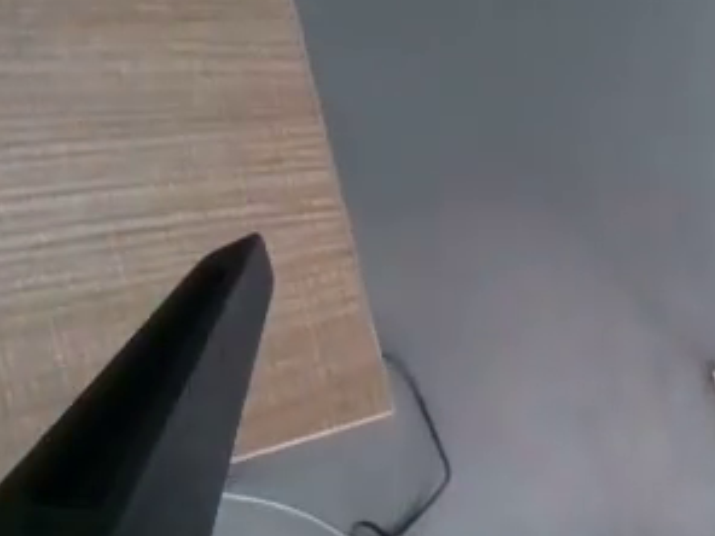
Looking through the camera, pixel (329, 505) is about 1009 millimeters away.
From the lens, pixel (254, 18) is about 287 millimeters away.
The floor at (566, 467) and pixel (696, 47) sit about 893 millimeters from each other.
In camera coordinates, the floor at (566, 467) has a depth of 1158 millimeters.
